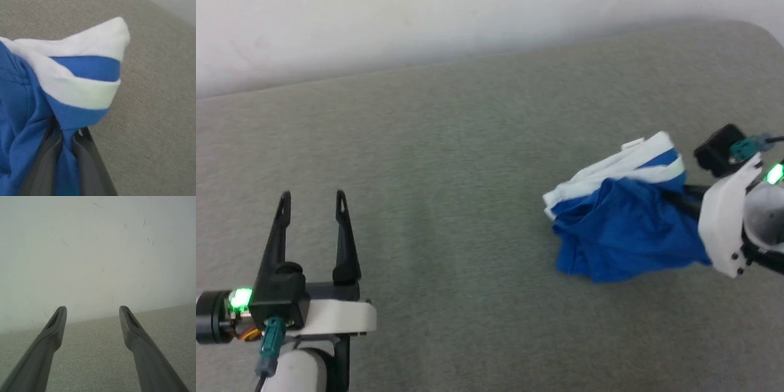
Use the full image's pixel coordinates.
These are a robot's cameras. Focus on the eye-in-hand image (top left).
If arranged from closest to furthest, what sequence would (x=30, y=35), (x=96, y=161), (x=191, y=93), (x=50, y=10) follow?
(x=96, y=161), (x=30, y=35), (x=50, y=10), (x=191, y=93)

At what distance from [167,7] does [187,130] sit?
1.099 feet

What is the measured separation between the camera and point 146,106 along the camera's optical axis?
0.739ft

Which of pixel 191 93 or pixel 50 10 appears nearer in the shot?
pixel 50 10

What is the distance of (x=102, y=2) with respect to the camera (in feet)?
0.838

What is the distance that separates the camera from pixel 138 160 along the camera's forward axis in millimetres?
204

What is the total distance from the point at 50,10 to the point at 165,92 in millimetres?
206

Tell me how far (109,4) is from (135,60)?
10.9 centimetres

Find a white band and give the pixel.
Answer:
(83,93)

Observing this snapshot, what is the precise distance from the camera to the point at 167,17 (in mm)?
302

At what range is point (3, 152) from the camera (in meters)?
0.088

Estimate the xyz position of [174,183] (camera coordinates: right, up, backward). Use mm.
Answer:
(95, -108, -214)

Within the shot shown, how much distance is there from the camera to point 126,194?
19.2cm

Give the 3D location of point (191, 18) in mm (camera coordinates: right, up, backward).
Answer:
(232, 200, -423)

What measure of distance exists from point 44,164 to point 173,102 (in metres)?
0.225

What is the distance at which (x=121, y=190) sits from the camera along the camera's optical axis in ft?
0.624

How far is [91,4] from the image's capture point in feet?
0.806

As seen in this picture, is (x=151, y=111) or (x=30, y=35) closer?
(x=30, y=35)
